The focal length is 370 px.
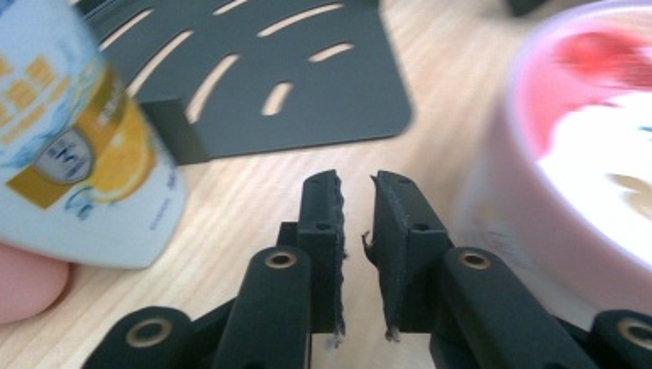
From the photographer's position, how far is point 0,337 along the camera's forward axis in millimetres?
132

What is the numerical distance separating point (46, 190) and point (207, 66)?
13.2 centimetres

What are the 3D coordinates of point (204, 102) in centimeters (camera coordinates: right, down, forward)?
(-6.4, -4.3, 19.4)

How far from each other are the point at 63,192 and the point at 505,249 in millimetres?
119

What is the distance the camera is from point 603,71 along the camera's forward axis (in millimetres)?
95

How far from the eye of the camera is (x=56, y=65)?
0.091 m

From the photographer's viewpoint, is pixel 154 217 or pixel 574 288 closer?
pixel 574 288

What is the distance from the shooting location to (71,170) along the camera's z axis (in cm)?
10.1

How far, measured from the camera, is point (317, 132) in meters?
0.177

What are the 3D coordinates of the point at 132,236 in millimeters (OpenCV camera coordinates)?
(-69, 19, 130)

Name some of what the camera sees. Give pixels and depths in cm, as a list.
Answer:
- bottle (56, 131): 9.4 cm

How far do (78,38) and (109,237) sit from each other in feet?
0.203

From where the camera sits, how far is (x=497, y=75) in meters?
0.195

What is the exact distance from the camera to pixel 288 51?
213 mm

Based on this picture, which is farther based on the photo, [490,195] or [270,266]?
[490,195]

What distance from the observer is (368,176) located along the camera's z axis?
0.536 feet

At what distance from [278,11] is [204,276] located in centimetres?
17.5

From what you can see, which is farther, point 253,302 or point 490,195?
point 490,195
